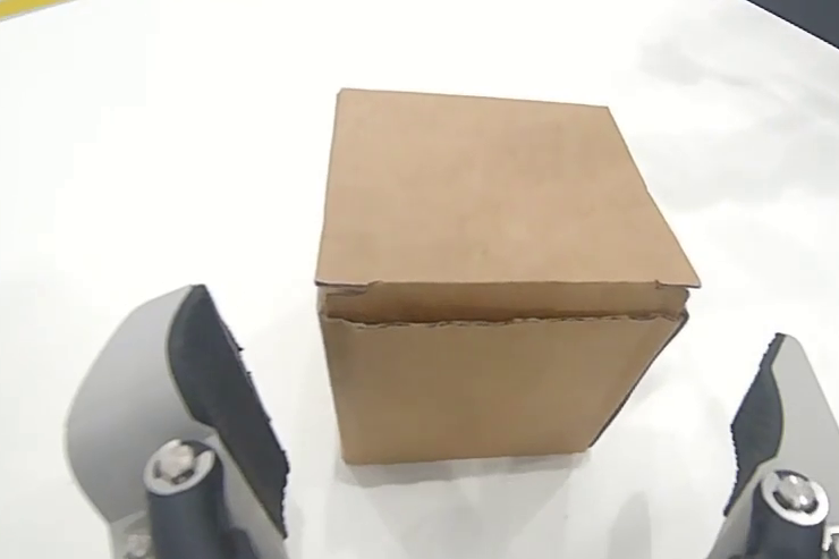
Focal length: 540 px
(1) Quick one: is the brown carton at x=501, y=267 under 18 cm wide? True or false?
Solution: True
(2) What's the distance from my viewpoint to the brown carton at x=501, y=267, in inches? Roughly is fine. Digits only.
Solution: 5
